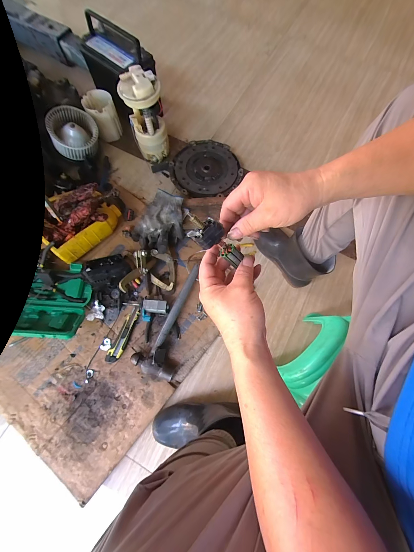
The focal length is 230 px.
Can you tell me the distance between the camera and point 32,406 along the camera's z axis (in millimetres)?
605

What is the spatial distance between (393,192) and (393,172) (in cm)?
3.7

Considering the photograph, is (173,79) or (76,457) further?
(173,79)

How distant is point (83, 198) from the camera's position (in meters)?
0.659

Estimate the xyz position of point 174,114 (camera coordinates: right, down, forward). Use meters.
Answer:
(-0.132, -0.652, 0.930)

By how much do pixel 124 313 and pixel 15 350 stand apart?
0.308 m

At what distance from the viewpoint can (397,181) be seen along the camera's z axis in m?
0.262

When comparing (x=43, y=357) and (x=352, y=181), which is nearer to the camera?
(x=352, y=181)

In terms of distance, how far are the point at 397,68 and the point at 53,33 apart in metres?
1.465

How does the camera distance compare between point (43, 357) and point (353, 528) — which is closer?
point (353, 528)

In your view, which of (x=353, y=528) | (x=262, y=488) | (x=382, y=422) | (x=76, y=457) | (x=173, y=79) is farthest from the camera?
(x=173, y=79)

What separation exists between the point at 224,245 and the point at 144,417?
0.541 meters

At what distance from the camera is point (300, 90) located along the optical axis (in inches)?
38.88

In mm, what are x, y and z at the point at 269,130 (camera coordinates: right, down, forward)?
(249, -580, 919)

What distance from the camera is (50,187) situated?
29.55 inches

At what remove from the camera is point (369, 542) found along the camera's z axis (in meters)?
0.173

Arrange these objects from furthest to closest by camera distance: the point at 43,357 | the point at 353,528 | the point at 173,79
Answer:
the point at 173,79, the point at 43,357, the point at 353,528

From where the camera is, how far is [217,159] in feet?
2.690

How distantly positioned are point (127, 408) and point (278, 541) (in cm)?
52.6

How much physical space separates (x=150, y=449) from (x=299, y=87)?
142.9cm

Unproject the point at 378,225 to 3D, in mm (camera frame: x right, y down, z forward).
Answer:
(257, -76, 345)

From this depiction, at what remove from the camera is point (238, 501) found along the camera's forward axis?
220 millimetres

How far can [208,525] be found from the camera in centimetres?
20.3
